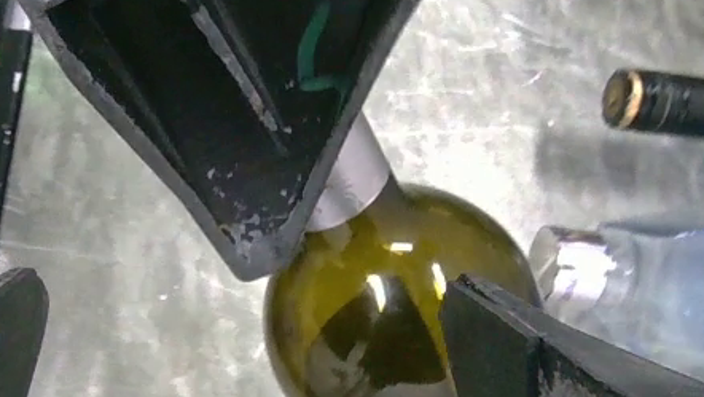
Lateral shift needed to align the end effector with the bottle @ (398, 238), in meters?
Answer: 0.035 meters right
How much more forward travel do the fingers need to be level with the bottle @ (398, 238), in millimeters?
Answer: About 14 millimeters
